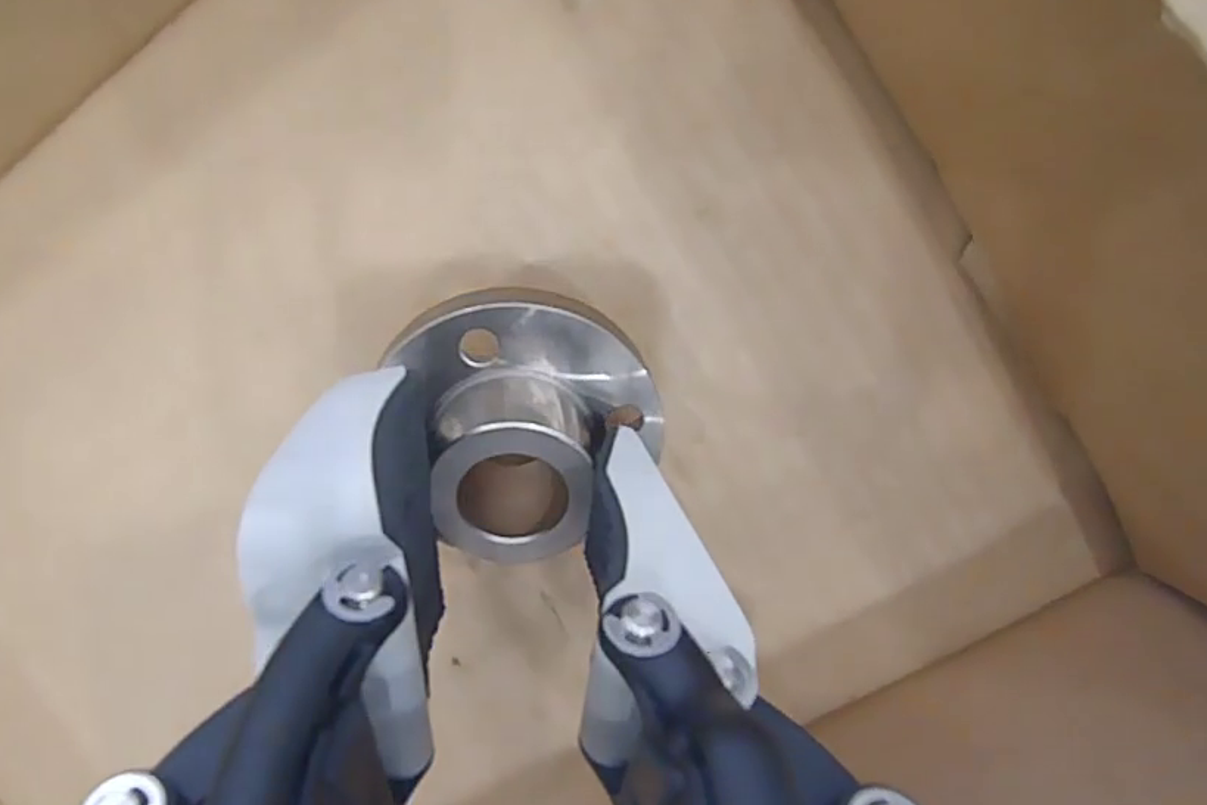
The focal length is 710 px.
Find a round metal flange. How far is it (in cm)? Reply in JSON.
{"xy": [528, 382], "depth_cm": 11.9}
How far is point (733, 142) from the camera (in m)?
0.131
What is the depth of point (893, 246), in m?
0.130
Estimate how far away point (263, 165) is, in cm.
14.8
